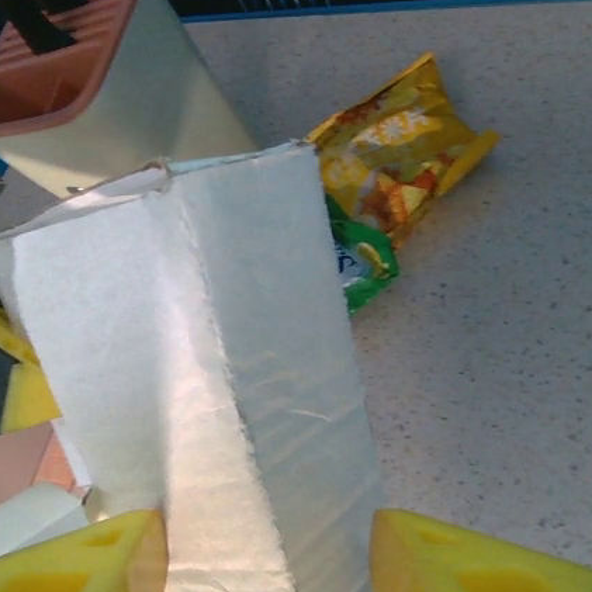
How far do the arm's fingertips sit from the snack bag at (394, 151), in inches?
That's about 14.7 inches.

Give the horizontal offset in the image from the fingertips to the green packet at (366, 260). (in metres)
About 0.074 metres right, I think.

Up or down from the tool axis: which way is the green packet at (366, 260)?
Shift down.

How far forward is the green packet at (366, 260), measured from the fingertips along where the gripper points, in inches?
That'd be 12.1 inches.

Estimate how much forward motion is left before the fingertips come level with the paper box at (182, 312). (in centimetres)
Roughly 0.5 centimetres.

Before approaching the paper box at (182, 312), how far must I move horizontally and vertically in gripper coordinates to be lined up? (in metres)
Shift 0.012 metres left and 0.039 metres up.

